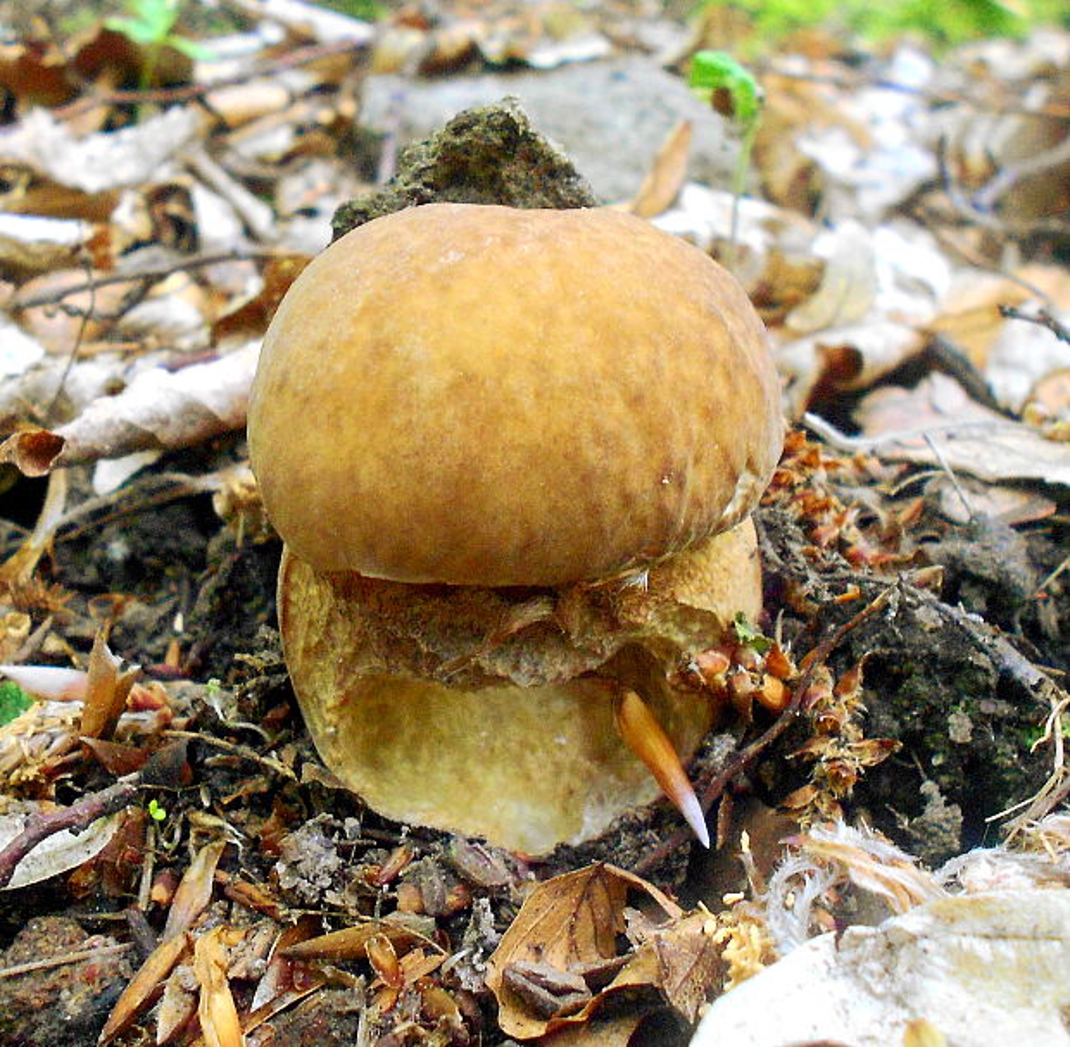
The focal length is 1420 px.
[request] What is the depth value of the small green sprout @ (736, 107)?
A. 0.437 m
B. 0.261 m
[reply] B
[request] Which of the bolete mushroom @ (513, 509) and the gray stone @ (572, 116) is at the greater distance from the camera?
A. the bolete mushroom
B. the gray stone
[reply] B
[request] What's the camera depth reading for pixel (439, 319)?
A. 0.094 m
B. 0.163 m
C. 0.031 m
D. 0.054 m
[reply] B
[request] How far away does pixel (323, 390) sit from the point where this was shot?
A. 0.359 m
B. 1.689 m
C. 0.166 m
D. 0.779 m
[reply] C
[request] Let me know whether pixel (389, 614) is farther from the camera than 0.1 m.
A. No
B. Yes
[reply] B
